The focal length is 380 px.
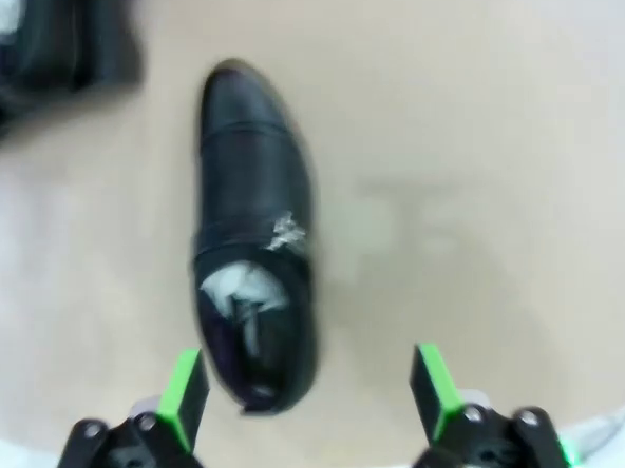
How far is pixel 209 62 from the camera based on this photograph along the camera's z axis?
32.2 centimetres

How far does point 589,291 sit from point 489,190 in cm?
14.3

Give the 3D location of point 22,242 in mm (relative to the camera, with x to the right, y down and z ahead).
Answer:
(-339, 8, 359)

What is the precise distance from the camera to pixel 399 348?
315 mm

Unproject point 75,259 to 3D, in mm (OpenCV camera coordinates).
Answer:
(-249, 26, 349)

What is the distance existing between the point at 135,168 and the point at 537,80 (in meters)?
0.384

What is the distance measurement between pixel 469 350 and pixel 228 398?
226mm

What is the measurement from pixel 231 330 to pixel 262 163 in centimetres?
11.7

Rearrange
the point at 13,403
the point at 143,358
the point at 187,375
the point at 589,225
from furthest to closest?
the point at 13,403 > the point at 143,358 > the point at 589,225 > the point at 187,375

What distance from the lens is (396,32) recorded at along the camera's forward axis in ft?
0.987

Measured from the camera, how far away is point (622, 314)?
286 millimetres

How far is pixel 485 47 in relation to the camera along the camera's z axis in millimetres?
292

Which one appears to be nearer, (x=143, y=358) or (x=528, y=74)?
(x=528, y=74)

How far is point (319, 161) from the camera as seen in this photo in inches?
12.41

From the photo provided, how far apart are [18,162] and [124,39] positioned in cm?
21.1

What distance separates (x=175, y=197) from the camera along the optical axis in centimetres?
33.2

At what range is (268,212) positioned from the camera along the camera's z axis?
25.1 centimetres

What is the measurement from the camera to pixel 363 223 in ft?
1.029

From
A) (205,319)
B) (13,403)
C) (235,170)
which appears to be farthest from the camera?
(13,403)

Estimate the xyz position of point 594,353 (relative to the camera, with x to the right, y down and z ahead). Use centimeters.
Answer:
(27.9, 11.5, 29.1)

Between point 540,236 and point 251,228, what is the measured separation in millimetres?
244

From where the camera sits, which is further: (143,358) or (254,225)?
(143,358)

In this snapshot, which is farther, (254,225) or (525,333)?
(525,333)
